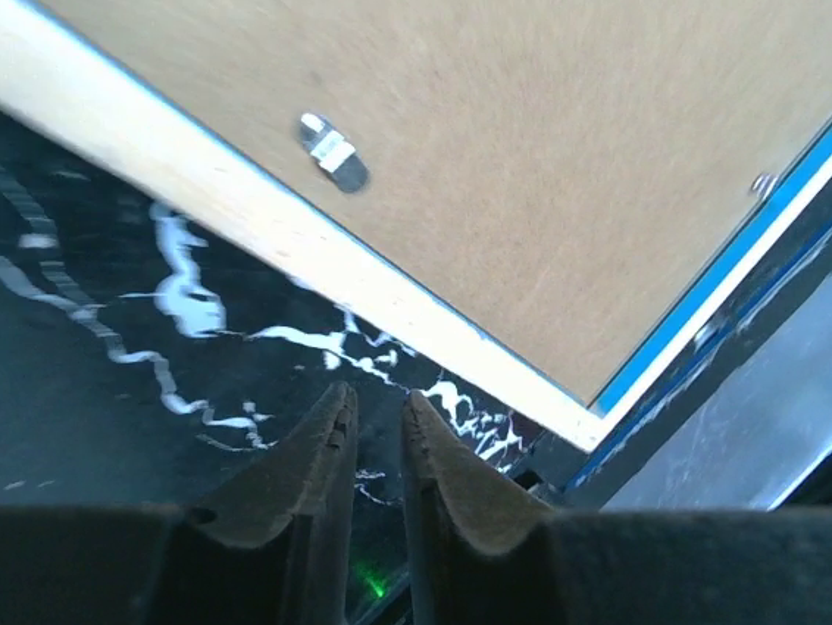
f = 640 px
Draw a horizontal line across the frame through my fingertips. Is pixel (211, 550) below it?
yes
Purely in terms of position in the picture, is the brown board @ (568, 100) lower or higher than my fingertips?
higher
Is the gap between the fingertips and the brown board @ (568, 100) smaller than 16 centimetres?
yes
